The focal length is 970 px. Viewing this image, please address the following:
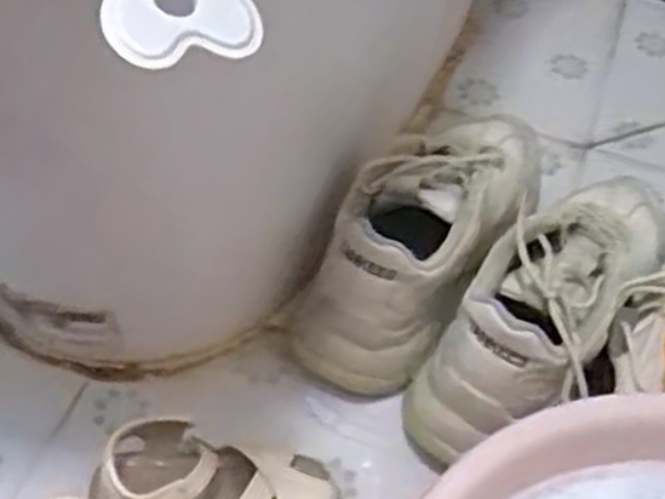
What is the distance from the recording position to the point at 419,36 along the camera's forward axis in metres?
1.340

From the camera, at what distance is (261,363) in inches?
28.20

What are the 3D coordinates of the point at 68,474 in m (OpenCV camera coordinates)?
(-0.176, 0.150, 0.647)

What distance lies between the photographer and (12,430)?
663 millimetres

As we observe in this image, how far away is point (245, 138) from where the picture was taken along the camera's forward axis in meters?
0.585

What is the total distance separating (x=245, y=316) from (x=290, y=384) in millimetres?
82

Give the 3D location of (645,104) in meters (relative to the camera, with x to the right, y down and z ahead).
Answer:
(0.310, -0.143, 0.956)

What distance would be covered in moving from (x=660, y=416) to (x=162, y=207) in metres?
0.324

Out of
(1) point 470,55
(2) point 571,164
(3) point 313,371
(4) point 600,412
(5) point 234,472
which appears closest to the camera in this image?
(4) point 600,412

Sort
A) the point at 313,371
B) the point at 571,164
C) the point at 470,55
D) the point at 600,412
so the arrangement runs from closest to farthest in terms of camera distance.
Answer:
1. the point at 600,412
2. the point at 313,371
3. the point at 571,164
4. the point at 470,55

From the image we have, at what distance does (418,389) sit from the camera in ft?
2.184

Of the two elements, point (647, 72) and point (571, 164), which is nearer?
point (571, 164)

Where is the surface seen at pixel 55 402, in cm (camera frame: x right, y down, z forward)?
(-19.5, 10.8, 68.2)

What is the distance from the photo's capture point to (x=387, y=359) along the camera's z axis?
2.228 ft

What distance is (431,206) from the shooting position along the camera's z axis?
688 mm

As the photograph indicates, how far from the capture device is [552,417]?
0.527 meters

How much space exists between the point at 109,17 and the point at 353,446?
403mm

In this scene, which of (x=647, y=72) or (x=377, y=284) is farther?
(x=647, y=72)

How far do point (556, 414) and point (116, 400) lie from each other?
0.317 metres

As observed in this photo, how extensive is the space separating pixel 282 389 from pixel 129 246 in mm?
157

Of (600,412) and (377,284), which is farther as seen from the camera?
(377,284)

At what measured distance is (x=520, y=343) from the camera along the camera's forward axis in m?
0.589

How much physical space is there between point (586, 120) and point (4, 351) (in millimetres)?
587
